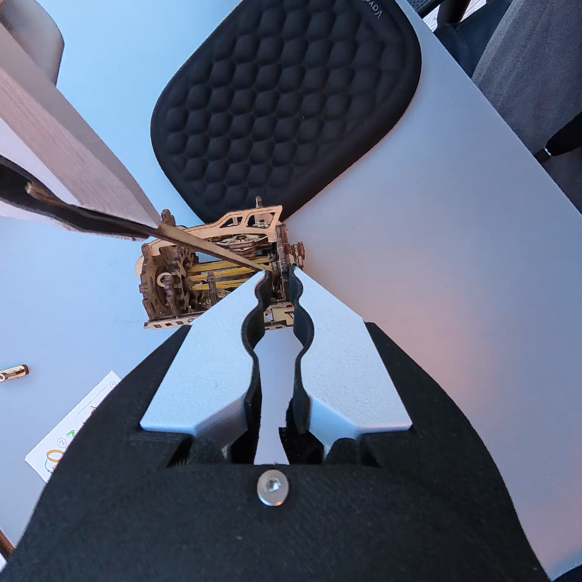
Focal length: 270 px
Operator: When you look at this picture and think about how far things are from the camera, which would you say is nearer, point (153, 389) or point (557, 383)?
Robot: For point (153, 389) versus point (557, 383), closer to the camera is point (153, 389).
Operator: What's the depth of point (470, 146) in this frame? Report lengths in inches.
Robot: Point (470, 146) appears at a camera distance of 7.5 inches.
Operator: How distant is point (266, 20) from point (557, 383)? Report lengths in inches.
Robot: A string stretched from point (557, 383) to point (266, 20) would measure 12.3 inches.
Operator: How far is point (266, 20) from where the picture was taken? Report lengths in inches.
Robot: From the look of it, point (266, 20) is 7.1 inches from the camera.
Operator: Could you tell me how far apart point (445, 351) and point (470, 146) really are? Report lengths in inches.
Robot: The real-world distance between point (445, 351) and point (470, 146) is approximately 5.6 inches.
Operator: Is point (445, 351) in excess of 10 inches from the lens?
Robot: No.
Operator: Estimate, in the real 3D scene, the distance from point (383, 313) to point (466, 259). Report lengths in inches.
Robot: The segment joining point (383, 313) and point (466, 259) has a length of 2.6 inches.
